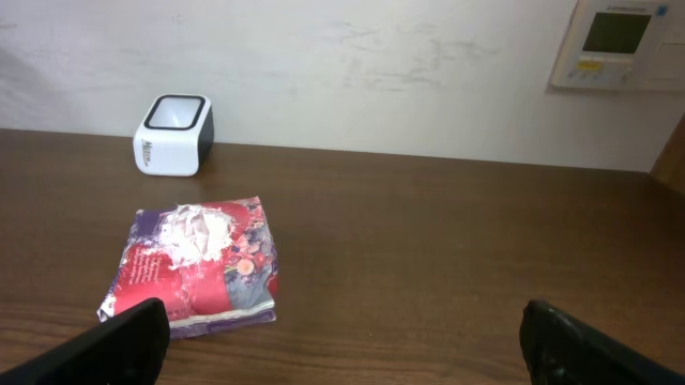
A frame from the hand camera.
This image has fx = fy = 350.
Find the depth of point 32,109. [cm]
Roughly 61.1 cm from the viewpoint.
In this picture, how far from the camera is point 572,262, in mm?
395 mm or so.
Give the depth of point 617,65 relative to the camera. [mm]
Maybe 510 mm.
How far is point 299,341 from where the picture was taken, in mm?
The depth is 282 mm.
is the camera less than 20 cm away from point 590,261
No.
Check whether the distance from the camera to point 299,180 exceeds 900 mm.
No.
